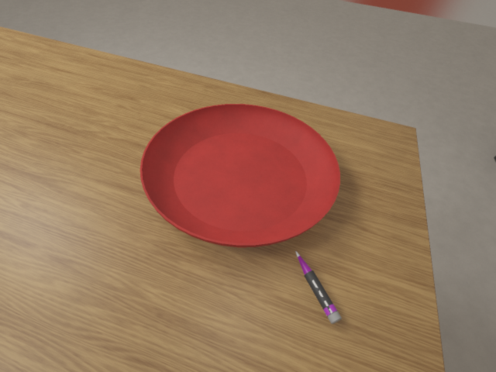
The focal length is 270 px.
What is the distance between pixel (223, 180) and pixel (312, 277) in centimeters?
18.4
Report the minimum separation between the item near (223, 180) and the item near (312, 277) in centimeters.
2.0
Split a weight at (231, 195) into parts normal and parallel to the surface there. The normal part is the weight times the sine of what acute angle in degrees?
90
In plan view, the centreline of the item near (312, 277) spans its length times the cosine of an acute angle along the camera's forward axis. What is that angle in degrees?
28
